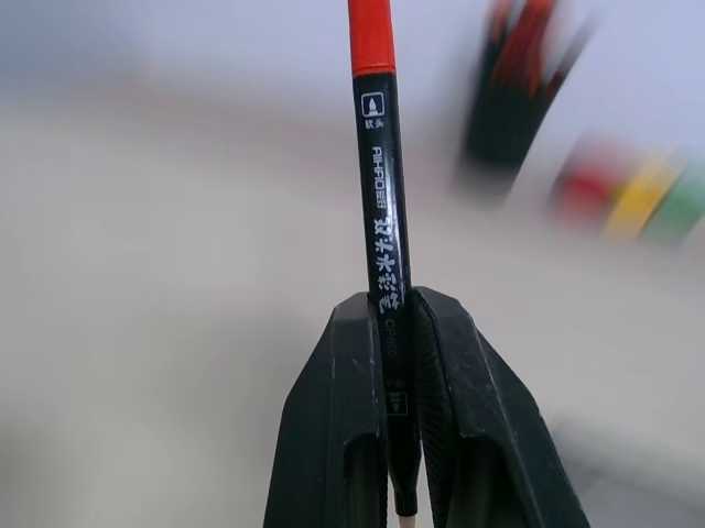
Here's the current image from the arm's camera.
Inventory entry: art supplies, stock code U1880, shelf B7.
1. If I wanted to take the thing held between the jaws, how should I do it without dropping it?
Hold it before opening the jaws.
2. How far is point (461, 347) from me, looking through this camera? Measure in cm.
7.2
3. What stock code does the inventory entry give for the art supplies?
The stock code is U1880.
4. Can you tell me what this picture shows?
A dark gripper holds a black pen with a red end and white lettering above a pale surface, with a blurry dark holder of red and black sticks and some red, yellow and green objects behind it.
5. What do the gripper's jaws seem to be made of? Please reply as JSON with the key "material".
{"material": "plastic"}
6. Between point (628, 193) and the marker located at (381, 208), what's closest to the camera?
marker located at (381, 208)
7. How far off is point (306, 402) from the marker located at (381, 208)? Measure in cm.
4.4
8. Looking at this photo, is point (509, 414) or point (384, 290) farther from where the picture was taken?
point (384, 290)
